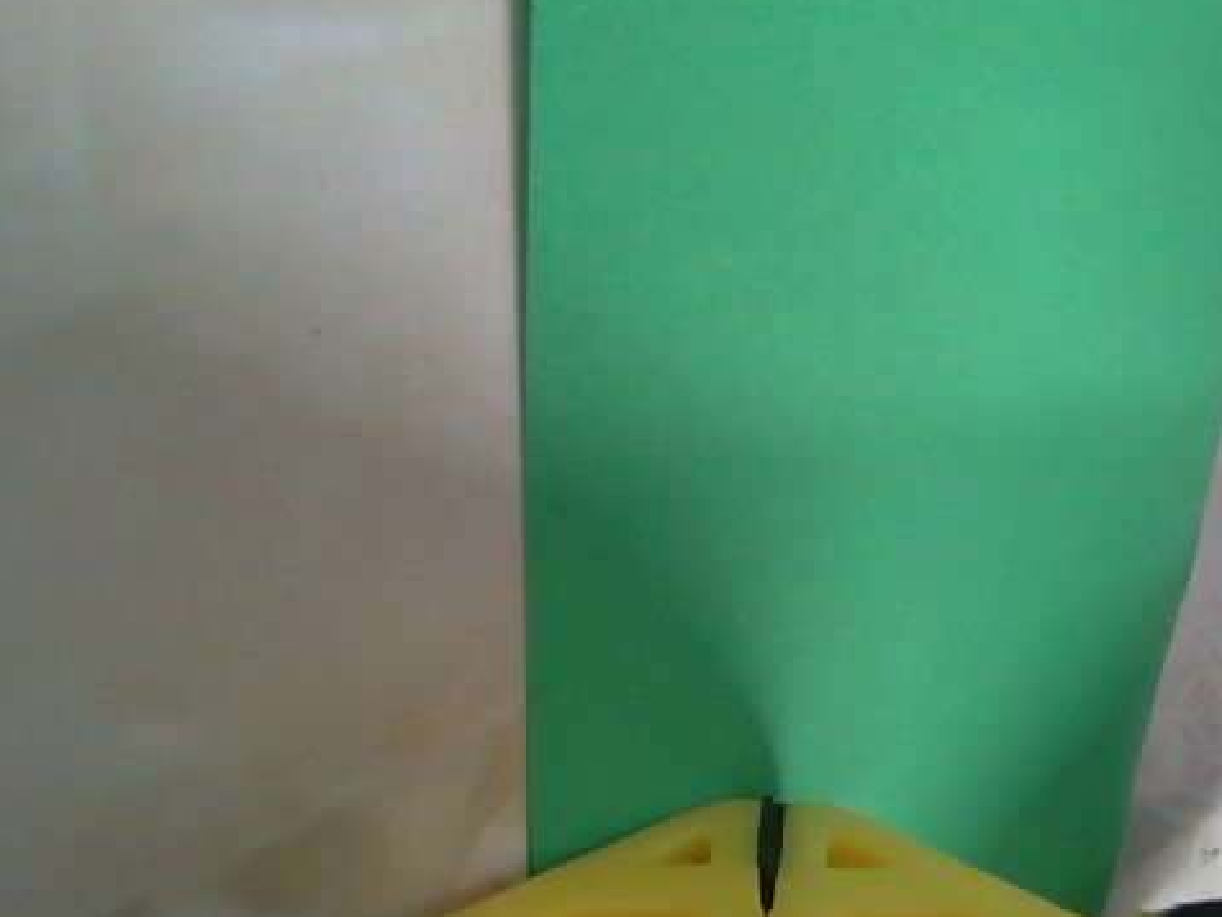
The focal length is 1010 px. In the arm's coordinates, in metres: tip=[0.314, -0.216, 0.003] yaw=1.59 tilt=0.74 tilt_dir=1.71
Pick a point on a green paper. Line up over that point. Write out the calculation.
Green paper: at (907, 145)
Where the gripper would land: (764, 855)
Offset right in the image ≈ 0.011 m
Offset up in the image ≈ 0.062 m
Image right, in the arm's axes = (cos(yaw), sin(yaw)) = (cos(1.59), sin(1.59)) = (-0.019, 1.000)
Image up, in the arm's axes = (-sin(yaw), cos(yaw)) = (-1.000, -0.019)
Move = offset right × image right + offset up × image up = 0.011 × (-0.019, 1.000) + 0.062 × (-1.000, -0.019) = (-0.062, 0.010) m
Goal = tip + move = (0.314, -0.216) + (-0.062, 0.010) = (0.252, -0.206) m
Distance to move = √((-0.062)² + 0.010²) = 0.063 m
Lined up to begin with (within 0.02 m)? 0.063 ≥ 0.02, so no
